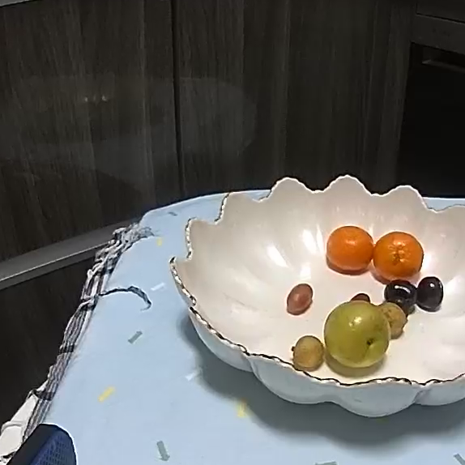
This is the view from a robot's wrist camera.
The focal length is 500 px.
[request] Starting from the middle of the photo, should the arm slide left or right to touch the green fruit at (355, 326)? Format: JSON
[reply] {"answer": "right"}
[request] If you cut the picture in two and binned the half with the green fruit at (355, 326), which half, left or right, did you bin? Format: JSON
[reply] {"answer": "right"}
